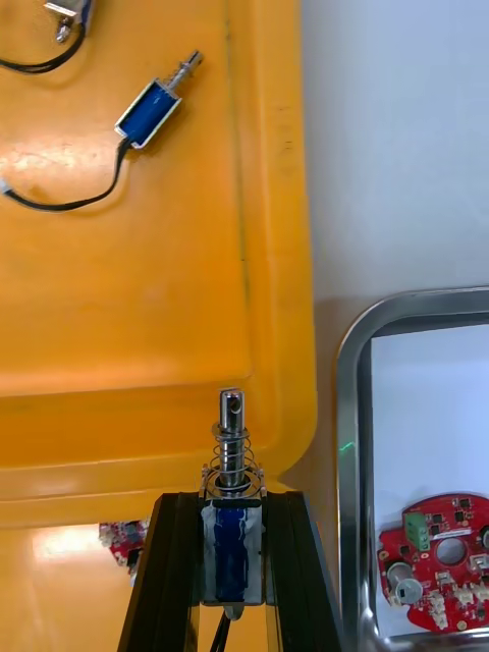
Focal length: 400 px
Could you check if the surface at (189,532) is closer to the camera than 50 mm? no
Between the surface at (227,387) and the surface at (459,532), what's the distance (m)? 0.175 m
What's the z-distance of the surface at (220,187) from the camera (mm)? 205 mm
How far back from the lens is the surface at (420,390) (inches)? 9.1 in
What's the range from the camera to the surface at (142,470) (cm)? 16.5 cm
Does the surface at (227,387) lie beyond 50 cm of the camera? no
